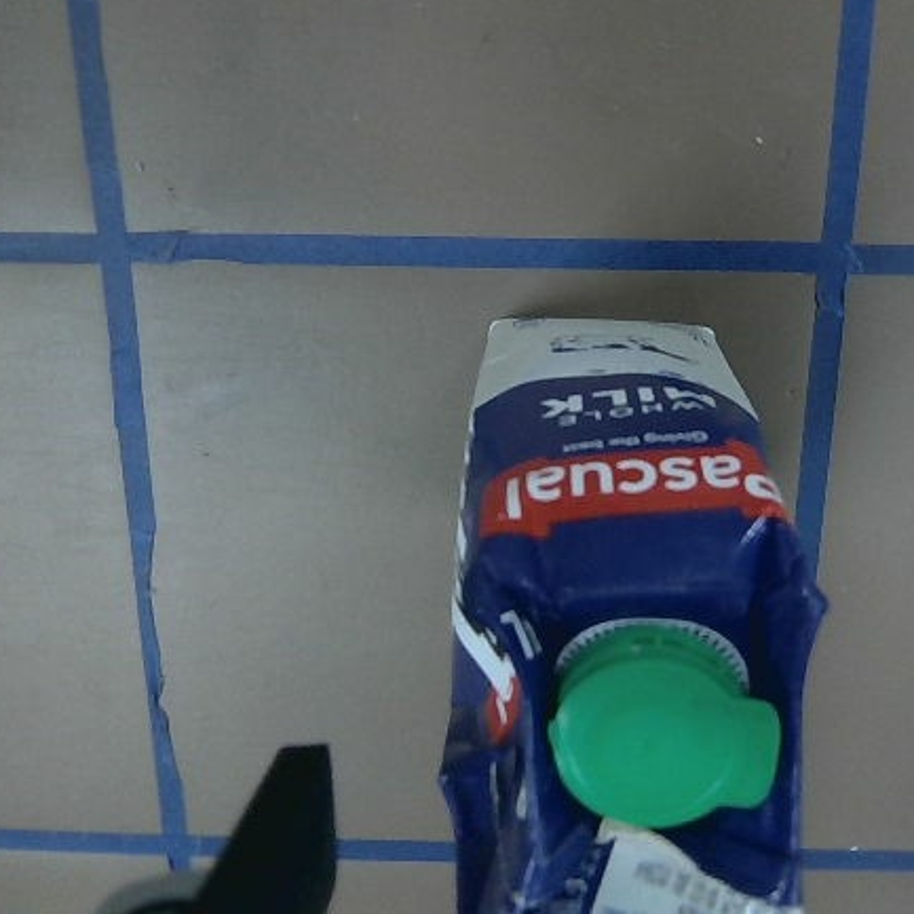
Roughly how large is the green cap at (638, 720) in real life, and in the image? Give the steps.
Physical span ≈ 3.5 cm
Edge pixels: (559, 698), (774, 759)
Span in pixels = √((774 − 559)² + (759 − 698)²) = 223 px
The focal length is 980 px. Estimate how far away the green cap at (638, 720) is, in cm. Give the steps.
Distance from the camera = focal length × physical span ÷ span in pixels = 980 × 3.5 ÷ 223 = 15.4 cm
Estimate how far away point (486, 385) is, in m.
0.251
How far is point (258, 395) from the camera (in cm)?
33.8
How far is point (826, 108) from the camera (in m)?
0.306
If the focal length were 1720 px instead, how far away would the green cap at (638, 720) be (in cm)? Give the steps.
Distance from the camera = focal length × physical span ÷ span in pixels = 1720 × 3.5 ÷ 223 = 27.0 cm
